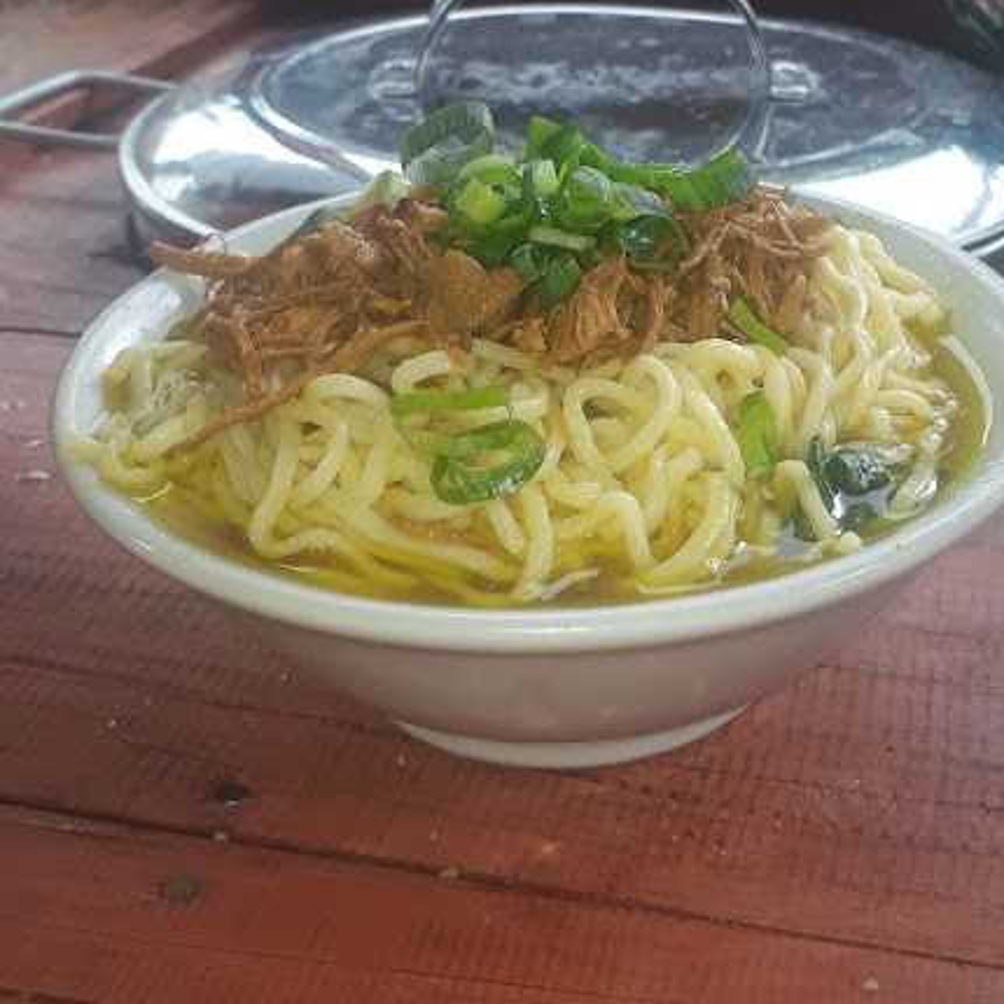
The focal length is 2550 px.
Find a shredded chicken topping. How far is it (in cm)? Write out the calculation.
Location: (470, 300)
Edge pixels: (190, 323), (811, 262)
Size in the image = √((811 − 190)² + (323 − 262)²) = 624 px
Physical size ≈ 11.8 cm
Distance from the camera = focal length × physical size ÷ size in the image = 2550 × 11.8 ÷ 624 = 48.2 cm
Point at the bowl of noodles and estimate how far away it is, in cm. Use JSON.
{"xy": [559, 435], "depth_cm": 46.9}
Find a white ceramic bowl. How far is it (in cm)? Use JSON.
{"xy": [615, 643], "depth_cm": 40.7}
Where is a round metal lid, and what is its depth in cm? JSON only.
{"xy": [619, 99], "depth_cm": 74.8}
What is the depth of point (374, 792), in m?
0.47
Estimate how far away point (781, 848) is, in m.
0.45
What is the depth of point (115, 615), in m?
0.52
